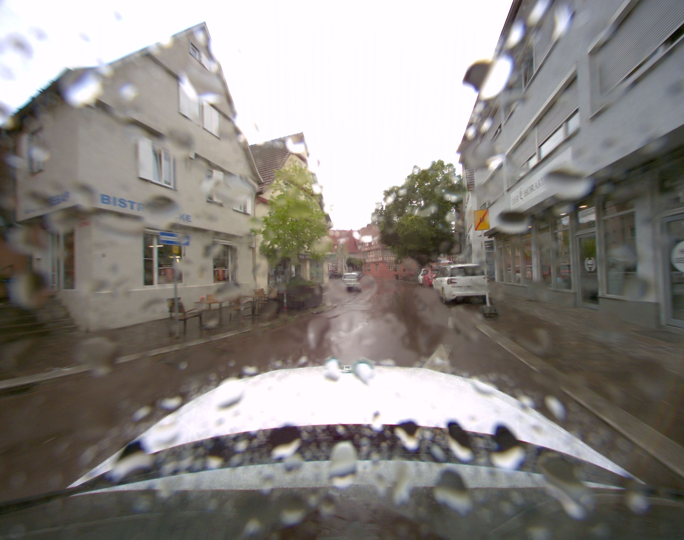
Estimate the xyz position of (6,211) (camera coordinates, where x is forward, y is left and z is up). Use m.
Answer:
(9.11, 12.09, 2.01)

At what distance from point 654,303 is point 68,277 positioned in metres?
15.2

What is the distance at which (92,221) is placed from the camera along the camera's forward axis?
7220mm

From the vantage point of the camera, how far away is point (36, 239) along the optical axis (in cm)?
879

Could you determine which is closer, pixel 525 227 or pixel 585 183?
pixel 585 183

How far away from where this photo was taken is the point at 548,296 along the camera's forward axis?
9.37 m

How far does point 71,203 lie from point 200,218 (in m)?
3.82

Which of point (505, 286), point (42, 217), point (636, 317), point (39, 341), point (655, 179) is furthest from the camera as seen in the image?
point (505, 286)

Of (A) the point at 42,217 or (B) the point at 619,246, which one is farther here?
(A) the point at 42,217

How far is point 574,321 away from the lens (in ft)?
20.2

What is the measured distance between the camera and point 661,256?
5172 mm

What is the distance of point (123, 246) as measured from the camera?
7930mm

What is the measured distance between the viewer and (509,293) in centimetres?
1247

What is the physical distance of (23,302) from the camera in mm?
7058

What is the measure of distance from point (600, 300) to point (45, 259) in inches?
670

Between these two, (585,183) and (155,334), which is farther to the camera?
(155,334)

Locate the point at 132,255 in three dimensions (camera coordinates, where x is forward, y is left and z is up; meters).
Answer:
(8.17, 6.84, 0.41)

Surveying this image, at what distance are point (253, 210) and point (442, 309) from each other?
10.8m

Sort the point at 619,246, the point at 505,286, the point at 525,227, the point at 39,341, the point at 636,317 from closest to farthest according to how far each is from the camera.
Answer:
the point at 636,317
the point at 39,341
the point at 619,246
the point at 525,227
the point at 505,286

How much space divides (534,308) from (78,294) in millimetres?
13646

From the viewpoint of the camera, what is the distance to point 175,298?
9611mm

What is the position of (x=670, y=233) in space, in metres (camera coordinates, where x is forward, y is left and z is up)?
(5.25, -6.65, 0.70)

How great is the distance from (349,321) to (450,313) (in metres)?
3.35
